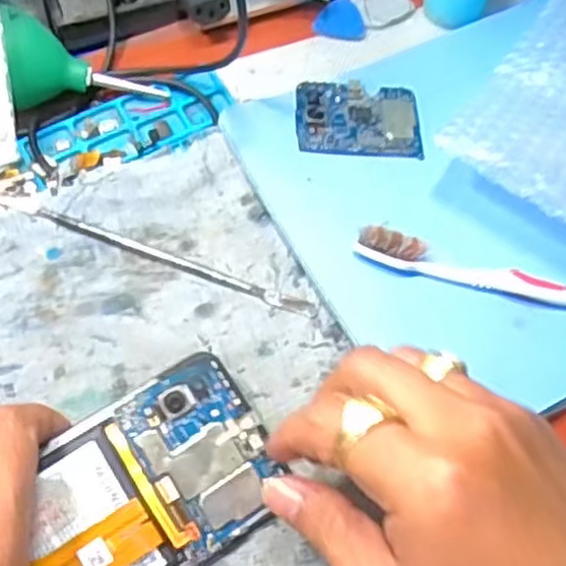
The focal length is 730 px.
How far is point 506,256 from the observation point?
1.181 feet

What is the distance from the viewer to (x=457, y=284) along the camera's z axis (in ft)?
1.15

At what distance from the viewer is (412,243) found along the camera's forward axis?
342 mm

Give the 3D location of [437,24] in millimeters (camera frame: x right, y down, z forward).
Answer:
(92, -153, 442)

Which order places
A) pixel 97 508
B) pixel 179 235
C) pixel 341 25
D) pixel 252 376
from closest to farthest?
pixel 97 508
pixel 252 376
pixel 179 235
pixel 341 25

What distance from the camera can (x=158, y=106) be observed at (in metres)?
0.39

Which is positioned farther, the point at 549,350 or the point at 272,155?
the point at 272,155

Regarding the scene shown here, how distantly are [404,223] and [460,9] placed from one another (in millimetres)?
149

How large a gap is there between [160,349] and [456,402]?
149 millimetres

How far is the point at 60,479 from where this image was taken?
11.10 inches

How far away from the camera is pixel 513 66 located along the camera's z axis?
0.40m

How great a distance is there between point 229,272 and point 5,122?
0.412ft

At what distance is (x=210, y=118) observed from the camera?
0.39 metres

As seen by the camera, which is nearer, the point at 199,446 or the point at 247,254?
the point at 199,446

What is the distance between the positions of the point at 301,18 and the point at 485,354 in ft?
0.77

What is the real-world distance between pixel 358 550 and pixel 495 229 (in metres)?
0.19

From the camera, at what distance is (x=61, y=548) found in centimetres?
27.4

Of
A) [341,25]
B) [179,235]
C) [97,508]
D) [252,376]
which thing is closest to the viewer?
[97,508]

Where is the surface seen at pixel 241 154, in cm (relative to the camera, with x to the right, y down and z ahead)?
(-2.1, -6.4, 37.2)

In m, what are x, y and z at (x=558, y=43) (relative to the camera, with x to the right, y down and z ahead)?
(0.151, -0.131, 0.407)

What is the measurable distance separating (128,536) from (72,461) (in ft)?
0.12

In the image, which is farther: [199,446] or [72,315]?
[72,315]

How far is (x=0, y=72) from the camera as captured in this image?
34.2cm
